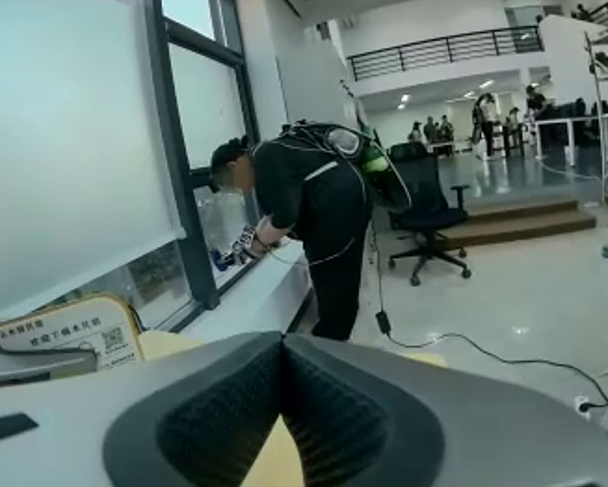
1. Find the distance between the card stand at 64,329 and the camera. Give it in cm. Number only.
18
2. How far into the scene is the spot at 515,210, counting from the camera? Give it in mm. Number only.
2358
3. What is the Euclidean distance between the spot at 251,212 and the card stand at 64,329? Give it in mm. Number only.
1915
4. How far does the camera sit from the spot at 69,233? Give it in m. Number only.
0.79
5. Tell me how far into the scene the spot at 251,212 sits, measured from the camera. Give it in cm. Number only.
207
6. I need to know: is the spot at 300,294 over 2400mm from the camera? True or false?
false
